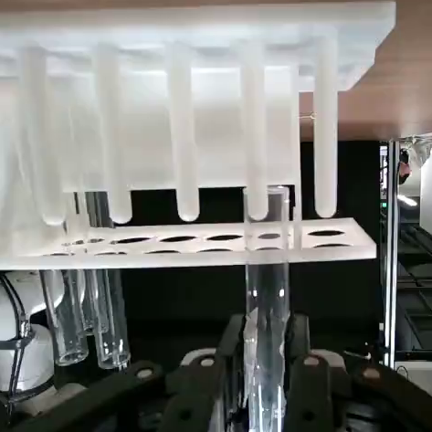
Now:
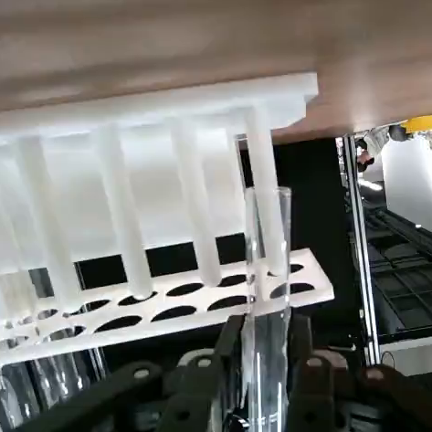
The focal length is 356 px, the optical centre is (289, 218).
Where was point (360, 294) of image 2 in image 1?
[383, 306]
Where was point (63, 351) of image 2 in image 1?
[108, 265]
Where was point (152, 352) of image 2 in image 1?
[170, 328]
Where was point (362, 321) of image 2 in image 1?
[380, 332]
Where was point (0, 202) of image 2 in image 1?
[70, 120]
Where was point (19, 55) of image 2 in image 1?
out of view
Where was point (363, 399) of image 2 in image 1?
on the gripper
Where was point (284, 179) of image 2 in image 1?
hidden
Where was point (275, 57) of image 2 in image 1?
out of view
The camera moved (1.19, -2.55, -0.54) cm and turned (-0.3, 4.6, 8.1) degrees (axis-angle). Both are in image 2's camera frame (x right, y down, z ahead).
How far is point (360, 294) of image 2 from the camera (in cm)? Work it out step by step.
In image 1: (383, 306)
Lens distortion: small
Corrected for the turn = (383, 306) rotated by (0.3, -4.6, -8.1) degrees = (364, 291)
Disparity in x = 364 - 360 = 4 px, too small to triangulate
Estimated depth ≈ 147.3 cm
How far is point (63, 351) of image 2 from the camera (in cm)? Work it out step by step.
In image 1: (108, 265)
Lens distortion: small
Corrected for the turn = (108, 265) rotated by (0.3, -4.6, -8.1) degrees = (80, 293)
Disparity in y = 293 - 351 = -58 px
Pixels from centre = 293 - 218 = 75 px
Depth = (focal length · move down - pixels from centre · move ahead) / disparity = (356 · (-2.55) - 75 · (-0.54)) / (-58) = (-907.8 - (-40.5)) / (-58) = -867.3 / (-58) = 15.0 cm
